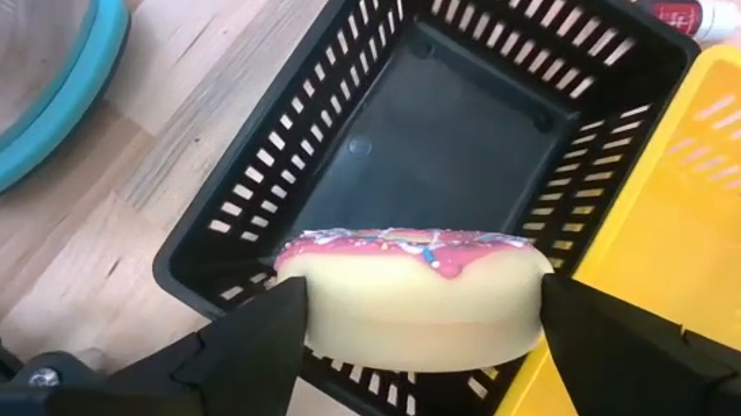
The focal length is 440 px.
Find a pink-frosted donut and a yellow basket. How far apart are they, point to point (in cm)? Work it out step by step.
Pink-frosted donut: at (414, 288), depth ≈ 9.1 cm
Yellow basket: at (713, 227), depth ≈ 19.7 cm
Difference in the image plane ≈ 14.2 cm
Depth difference = 19.7 − 9.1 = 10.6 cm
Distance = √(difference in the image plane² + depth difference²) = √(14.2² + 10.6²) = 17.7 cm
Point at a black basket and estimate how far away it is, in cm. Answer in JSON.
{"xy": [442, 131], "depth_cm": 19.6}
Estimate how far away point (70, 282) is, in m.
0.183
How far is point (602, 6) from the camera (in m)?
0.147
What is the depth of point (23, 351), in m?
0.179
